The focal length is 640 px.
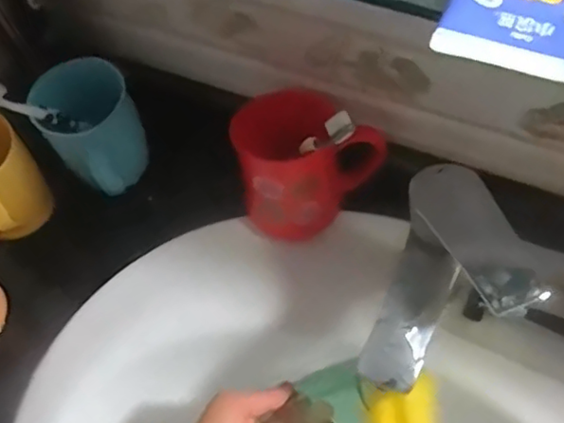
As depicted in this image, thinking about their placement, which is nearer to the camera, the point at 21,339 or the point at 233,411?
the point at 233,411

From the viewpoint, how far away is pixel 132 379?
54.0 centimetres

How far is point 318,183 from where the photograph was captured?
0.521 meters

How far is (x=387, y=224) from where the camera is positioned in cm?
54.9

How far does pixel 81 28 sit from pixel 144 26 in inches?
2.20

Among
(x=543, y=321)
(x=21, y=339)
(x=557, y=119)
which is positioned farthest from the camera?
(x=21, y=339)

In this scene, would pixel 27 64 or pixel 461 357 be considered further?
pixel 27 64

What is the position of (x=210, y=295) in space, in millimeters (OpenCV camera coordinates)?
(-61, 72, 554)

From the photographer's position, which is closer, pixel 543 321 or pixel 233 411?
pixel 233 411

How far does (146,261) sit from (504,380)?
31.8 centimetres

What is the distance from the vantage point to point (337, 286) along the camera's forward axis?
0.538 meters

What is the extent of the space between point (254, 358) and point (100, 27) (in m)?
0.327

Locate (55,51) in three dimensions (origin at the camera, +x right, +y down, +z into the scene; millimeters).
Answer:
(-206, -146, 589)

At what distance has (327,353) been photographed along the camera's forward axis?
53.1cm

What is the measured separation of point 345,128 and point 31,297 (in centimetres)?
39.1

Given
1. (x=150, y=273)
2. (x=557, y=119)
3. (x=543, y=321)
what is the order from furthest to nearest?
(x=150, y=273) > (x=543, y=321) > (x=557, y=119)

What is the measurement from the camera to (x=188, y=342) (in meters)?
0.548

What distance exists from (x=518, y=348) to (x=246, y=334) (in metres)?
0.224

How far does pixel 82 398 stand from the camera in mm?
525

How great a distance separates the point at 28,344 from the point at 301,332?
29.8 centimetres

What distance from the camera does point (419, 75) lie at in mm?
465

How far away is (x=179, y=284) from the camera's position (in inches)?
22.01

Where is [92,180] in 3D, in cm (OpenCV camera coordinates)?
(-16.4, -2.7, 56.0)
